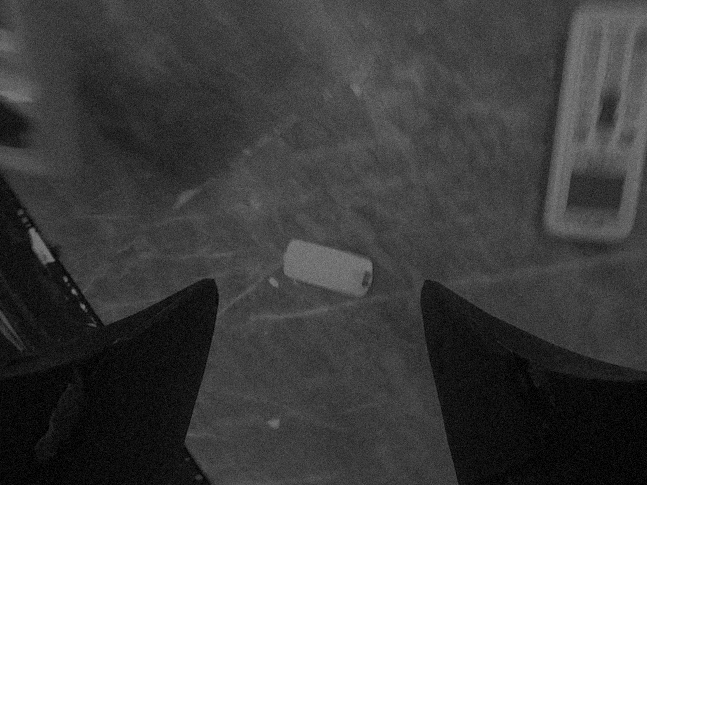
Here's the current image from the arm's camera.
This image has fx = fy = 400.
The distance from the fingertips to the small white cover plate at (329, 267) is 0.12m.
